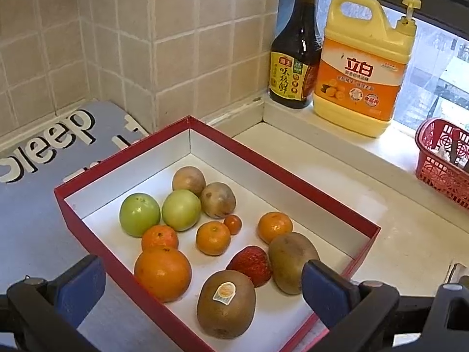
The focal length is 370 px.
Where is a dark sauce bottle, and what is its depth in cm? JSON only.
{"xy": [297, 47], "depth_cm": 58.2}
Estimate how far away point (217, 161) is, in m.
0.523
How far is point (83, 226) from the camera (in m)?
0.381
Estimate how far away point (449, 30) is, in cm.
42.6
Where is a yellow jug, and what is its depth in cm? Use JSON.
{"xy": [365, 58], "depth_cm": 50.7}
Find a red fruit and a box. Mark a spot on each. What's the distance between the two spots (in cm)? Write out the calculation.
Red fruit: at (250, 260), depth ≈ 37.8 cm
Box: at (343, 235), depth ≈ 41.2 cm
Gap across the image ≈ 11.9 cm
Depth gap = 41.2 - 37.8 = 3.4 cm
Distance = √(gap across the image² + depth gap²) = √(11.9² + 3.4²) = 12.4 cm
